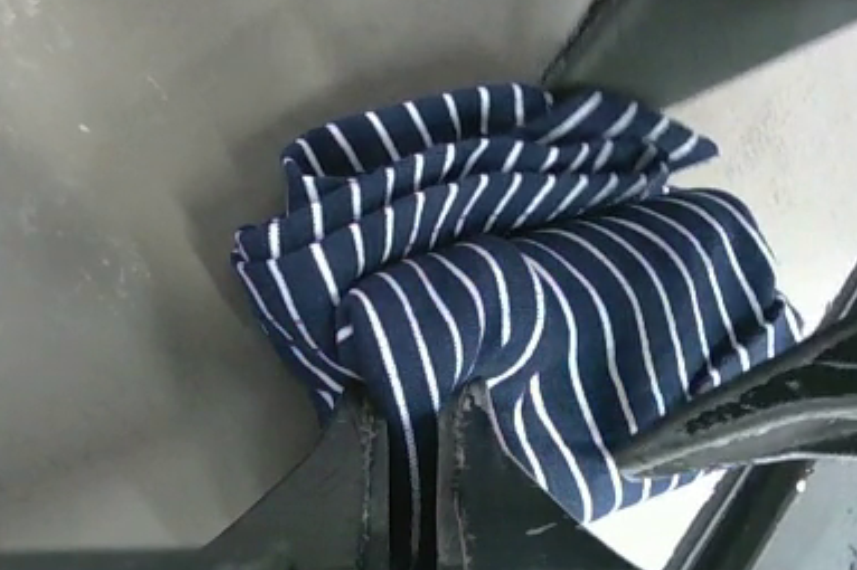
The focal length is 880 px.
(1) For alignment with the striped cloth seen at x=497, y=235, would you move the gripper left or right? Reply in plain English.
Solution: Easy: right.
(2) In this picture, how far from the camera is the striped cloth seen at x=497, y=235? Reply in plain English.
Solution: 152 mm.
